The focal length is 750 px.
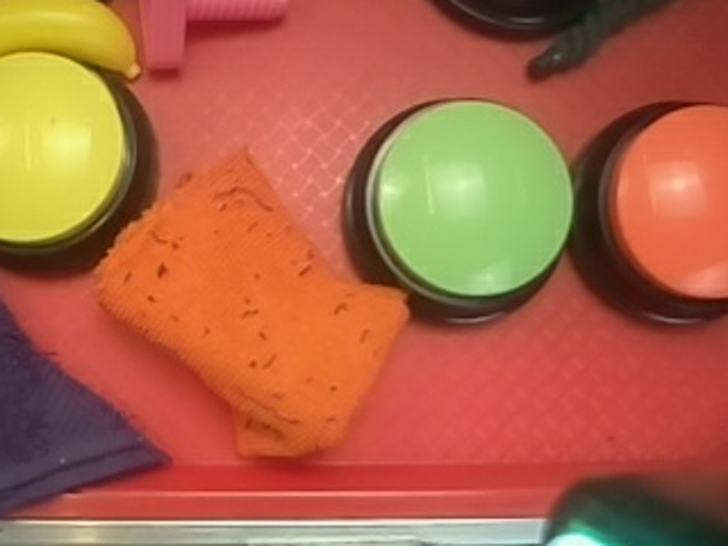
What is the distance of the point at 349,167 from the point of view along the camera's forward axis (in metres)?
0.306

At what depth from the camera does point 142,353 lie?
282 millimetres

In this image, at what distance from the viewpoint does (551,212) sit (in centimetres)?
28.1

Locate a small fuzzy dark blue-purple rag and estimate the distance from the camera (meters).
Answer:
(7,387), 0.258 meters

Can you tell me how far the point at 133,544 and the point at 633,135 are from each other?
0.798 feet

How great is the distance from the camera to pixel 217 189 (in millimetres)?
263

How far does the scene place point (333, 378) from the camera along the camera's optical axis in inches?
10.17

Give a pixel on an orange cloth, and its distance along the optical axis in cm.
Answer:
[251,301], 26.0 cm

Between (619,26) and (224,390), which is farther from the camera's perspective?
(619,26)

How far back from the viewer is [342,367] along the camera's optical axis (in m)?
0.261

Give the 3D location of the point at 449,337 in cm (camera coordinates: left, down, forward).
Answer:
(-3.4, 2.5, 30.1)

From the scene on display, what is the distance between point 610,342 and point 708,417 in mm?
51

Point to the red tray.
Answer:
[324,469]

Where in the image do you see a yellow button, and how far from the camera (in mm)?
(32,151), 254 mm

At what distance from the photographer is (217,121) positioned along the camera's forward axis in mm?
300

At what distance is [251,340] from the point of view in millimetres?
254

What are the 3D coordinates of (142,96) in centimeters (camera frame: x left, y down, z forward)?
(8.8, -7.2, 29.8)

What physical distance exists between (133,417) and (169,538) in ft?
0.157

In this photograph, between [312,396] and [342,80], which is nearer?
[312,396]

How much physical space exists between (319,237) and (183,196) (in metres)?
0.062
